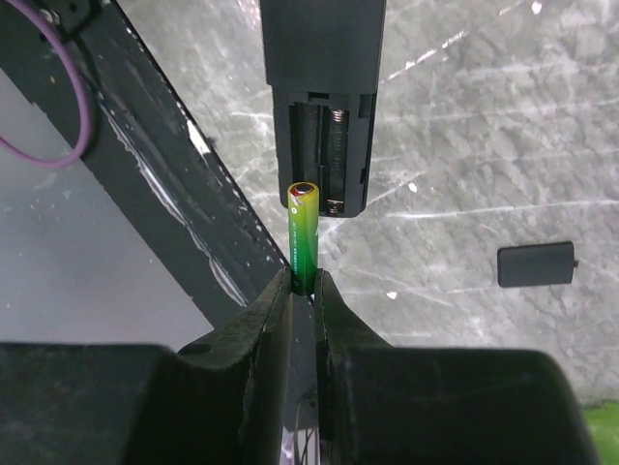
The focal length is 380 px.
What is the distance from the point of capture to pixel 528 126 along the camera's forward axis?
274mm

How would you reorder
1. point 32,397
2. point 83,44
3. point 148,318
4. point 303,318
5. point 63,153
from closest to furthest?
point 32,397 → point 303,318 → point 83,44 → point 63,153 → point 148,318

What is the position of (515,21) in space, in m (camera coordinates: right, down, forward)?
(0.132, -0.138, 0.249)

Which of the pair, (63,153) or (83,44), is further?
(63,153)

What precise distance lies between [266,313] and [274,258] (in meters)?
0.27

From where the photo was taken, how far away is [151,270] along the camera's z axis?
0.39 metres

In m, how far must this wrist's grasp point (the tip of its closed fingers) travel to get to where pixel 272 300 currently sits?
0.04

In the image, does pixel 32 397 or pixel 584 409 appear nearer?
pixel 32 397

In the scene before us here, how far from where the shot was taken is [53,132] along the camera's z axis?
13.54 inches

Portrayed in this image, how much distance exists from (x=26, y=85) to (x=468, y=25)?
0.36 meters

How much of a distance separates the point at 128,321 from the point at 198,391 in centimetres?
45.1

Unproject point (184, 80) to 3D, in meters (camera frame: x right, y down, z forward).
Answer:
(-0.107, -0.121, 0.307)

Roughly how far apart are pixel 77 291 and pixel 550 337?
19.37 inches

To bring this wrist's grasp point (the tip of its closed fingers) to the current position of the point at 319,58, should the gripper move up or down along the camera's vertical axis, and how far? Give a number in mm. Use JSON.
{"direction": "up", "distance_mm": 72}

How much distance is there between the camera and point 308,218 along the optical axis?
0.12m

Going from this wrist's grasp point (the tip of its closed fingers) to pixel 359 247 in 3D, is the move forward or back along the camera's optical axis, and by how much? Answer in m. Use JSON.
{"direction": "forward", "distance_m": 0.192}

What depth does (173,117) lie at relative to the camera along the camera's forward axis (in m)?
0.32

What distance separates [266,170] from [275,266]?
94mm

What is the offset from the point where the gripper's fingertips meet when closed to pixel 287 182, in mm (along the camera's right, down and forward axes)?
(-6, -38, 6)

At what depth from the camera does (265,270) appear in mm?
370

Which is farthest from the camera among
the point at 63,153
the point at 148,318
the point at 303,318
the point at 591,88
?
the point at 148,318

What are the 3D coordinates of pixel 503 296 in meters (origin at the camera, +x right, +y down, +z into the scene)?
(0.166, 0.059, 0.337)

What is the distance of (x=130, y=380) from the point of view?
0.03 meters

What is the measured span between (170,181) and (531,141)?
299mm

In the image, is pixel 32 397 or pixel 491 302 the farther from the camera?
pixel 491 302

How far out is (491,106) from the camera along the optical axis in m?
0.27

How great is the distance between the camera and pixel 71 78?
30.3cm
